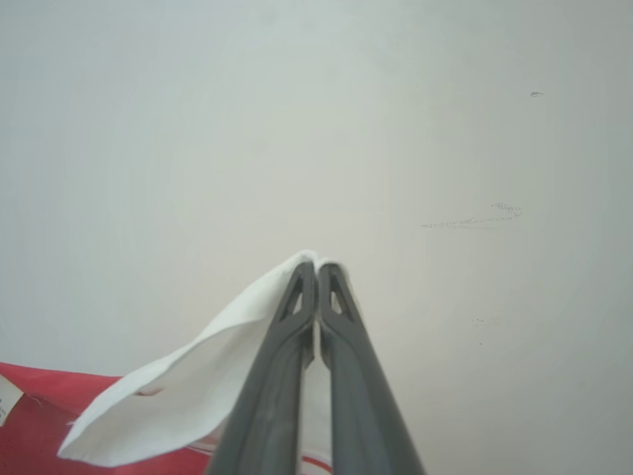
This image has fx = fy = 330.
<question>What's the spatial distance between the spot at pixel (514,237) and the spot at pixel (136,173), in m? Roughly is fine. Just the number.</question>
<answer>0.41</answer>
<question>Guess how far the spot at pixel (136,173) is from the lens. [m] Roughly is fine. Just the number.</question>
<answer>0.37</answer>
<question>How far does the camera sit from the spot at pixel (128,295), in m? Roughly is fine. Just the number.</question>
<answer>0.36</answer>
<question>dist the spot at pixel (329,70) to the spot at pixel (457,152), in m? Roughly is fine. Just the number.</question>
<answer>0.15</answer>
